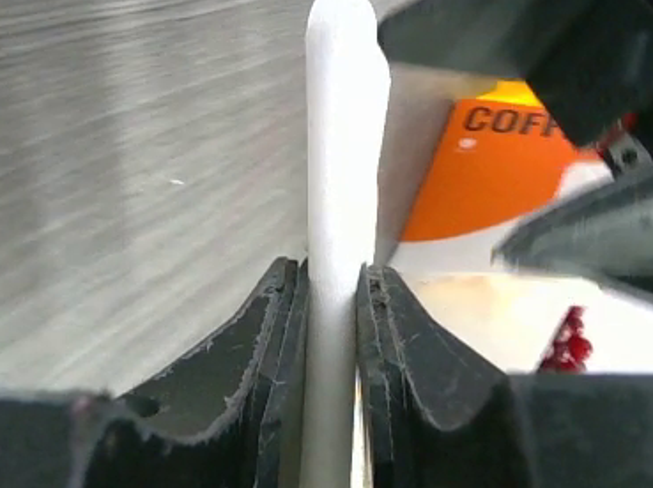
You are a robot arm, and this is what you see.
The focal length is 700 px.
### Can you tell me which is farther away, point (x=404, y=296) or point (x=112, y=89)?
point (x=112, y=89)

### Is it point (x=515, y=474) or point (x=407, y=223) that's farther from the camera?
point (x=407, y=223)

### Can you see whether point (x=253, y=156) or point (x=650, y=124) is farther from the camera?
point (x=253, y=156)

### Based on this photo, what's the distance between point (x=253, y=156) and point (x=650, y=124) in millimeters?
145

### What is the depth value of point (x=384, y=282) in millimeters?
124

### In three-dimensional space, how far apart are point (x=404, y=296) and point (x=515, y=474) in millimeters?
81

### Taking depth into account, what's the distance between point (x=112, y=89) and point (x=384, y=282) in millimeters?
116

